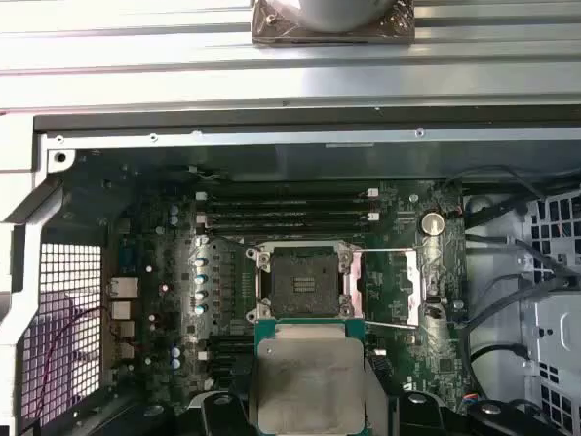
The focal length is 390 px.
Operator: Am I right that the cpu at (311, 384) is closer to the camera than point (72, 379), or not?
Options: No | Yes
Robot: Yes
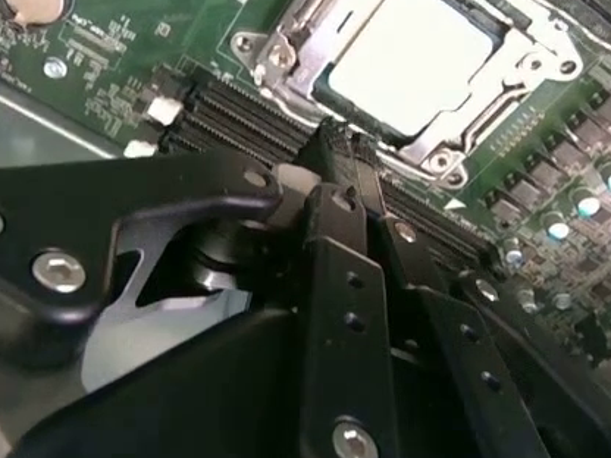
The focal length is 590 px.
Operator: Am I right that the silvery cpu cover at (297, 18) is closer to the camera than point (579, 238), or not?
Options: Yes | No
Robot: Yes
